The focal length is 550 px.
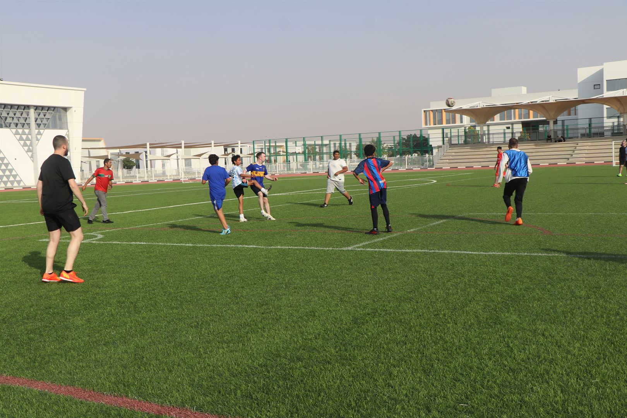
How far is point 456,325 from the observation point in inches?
191

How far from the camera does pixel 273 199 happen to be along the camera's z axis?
69.7 feet

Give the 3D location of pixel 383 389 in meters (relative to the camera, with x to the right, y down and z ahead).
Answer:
(0.46, 1.18, 3.64)

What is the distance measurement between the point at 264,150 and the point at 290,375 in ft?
202

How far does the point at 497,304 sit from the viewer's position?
17.9ft

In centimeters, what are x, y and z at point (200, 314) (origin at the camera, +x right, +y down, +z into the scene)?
(-114, 106, 559)

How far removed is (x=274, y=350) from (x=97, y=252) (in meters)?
6.48

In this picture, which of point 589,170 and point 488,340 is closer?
point 488,340

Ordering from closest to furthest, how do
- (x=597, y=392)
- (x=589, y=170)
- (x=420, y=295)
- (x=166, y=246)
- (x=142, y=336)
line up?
(x=597, y=392) < (x=142, y=336) < (x=420, y=295) < (x=166, y=246) < (x=589, y=170)

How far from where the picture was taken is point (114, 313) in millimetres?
5754

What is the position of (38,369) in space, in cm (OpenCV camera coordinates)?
(-210, 123, 425)

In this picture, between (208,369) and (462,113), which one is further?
(462,113)

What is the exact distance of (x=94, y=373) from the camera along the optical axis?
4.12m

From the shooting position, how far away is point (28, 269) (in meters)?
8.42

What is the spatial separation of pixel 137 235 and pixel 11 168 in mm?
42168

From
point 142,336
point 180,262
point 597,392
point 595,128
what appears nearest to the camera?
point 597,392

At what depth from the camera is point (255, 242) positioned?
10258 mm

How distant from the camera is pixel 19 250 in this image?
10328 millimetres

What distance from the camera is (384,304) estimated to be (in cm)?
566

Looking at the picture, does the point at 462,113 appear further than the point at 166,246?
Yes

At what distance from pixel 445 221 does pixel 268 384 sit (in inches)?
363

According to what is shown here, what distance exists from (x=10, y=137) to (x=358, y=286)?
49362mm

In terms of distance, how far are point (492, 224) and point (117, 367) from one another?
29.6ft
